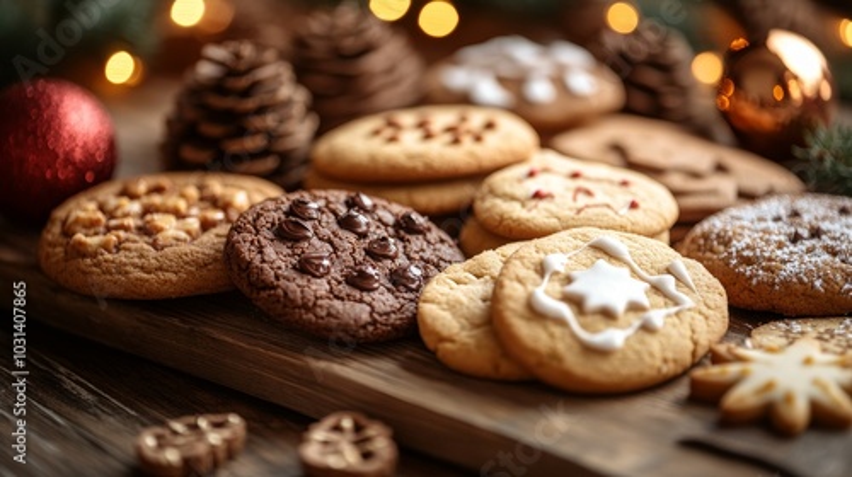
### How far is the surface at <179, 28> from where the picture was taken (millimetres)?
670 millimetres

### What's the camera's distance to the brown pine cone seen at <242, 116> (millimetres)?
516 millimetres

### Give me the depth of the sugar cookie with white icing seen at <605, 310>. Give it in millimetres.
392 millimetres

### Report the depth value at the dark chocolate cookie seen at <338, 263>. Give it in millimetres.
422 millimetres

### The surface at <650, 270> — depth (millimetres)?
412 millimetres

